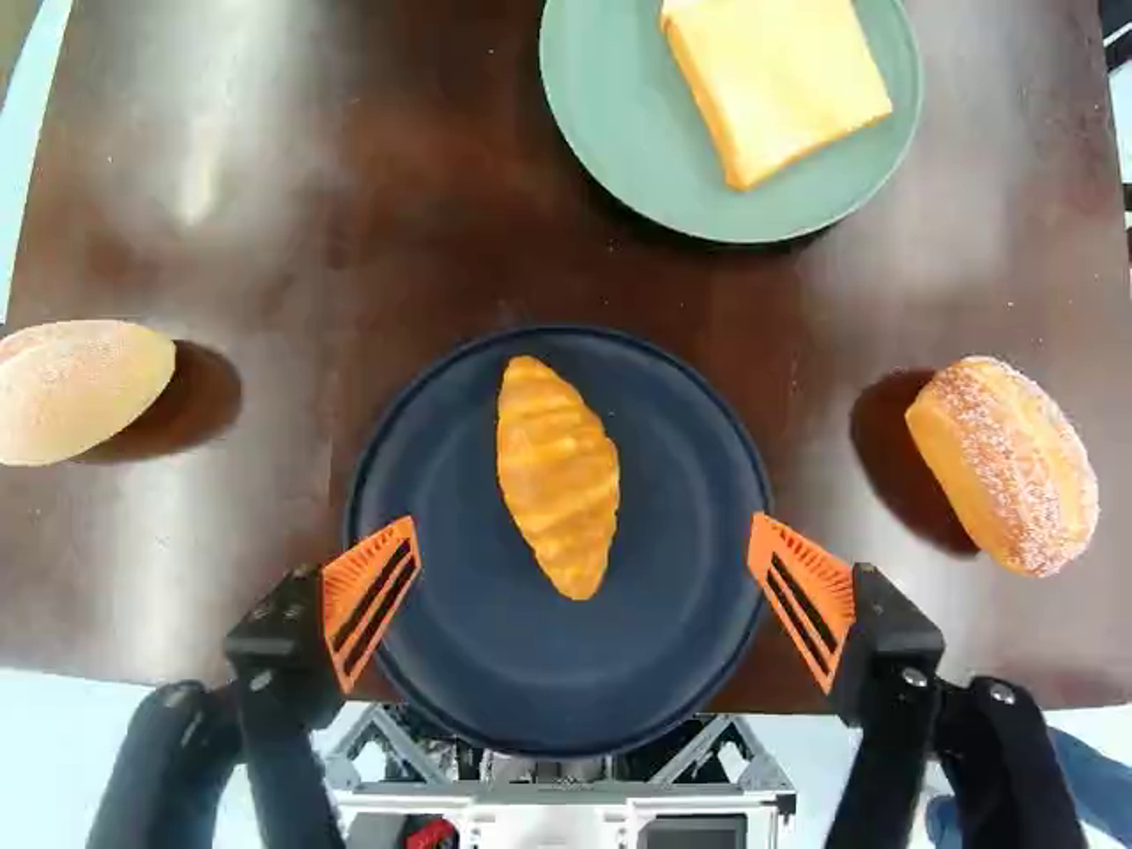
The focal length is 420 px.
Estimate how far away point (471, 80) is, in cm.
28.5
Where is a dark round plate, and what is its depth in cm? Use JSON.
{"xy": [561, 699], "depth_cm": 26.1}
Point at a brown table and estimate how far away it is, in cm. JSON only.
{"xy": [407, 230], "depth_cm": 27.9}
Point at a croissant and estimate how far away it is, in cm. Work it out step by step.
Position in the image: (558, 474)
Opposite edges: (553, 372), (563, 595)
Apparent size = √((563 − 553)² + (595 − 372)²) = 223 px
Actual size ≈ 12.6 cm
Distance = focal length × actual size / apparent size = 420 × 12.6 / 223 = 23.7 cm
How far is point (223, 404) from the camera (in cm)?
26.9
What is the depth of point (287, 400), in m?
0.271
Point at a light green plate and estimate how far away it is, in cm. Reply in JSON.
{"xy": [611, 149], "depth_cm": 27.6}
